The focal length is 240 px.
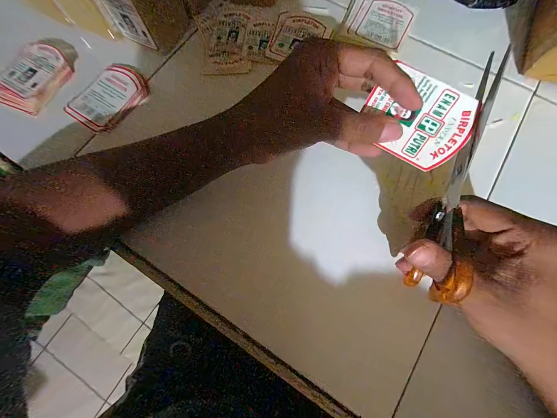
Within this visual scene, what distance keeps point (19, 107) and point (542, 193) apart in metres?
0.776

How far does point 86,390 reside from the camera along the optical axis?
89.9cm

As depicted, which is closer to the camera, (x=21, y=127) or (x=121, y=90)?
(x=121, y=90)

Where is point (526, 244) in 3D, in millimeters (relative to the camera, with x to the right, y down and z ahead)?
(156, 22, 150)

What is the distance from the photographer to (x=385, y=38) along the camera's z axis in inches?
11.38

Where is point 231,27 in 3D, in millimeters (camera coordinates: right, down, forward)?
(-60, -232, 308)

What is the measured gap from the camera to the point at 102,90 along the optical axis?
277mm

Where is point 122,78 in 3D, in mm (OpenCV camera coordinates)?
(-180, -151, 278)

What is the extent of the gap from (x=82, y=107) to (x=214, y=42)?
6.79 inches

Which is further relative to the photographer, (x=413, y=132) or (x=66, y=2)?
(x=66, y=2)

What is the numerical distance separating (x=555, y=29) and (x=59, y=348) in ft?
4.613

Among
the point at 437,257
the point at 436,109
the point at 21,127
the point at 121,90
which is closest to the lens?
the point at 437,257

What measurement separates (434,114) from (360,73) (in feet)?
0.194

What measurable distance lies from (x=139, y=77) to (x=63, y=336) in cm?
102.9

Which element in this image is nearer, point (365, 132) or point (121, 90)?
point (365, 132)

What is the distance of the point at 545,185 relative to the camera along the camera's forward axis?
0.408m

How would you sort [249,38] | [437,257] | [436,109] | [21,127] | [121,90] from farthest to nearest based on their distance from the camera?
1. [21,127]
2. [249,38]
3. [121,90]
4. [436,109]
5. [437,257]

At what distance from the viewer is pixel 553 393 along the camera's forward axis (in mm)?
157

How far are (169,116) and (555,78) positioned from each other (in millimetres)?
446

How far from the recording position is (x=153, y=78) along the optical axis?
290mm

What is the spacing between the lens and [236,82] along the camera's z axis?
28.8 centimetres

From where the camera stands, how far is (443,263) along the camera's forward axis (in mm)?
147

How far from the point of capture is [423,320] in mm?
223
